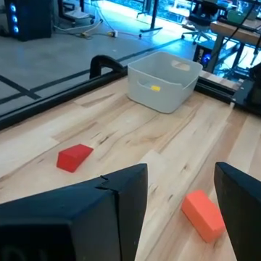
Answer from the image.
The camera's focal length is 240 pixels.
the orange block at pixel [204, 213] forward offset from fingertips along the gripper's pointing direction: 16.0 cm.
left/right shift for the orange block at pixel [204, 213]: Right by 4.9 cm.
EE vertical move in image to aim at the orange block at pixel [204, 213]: Down.
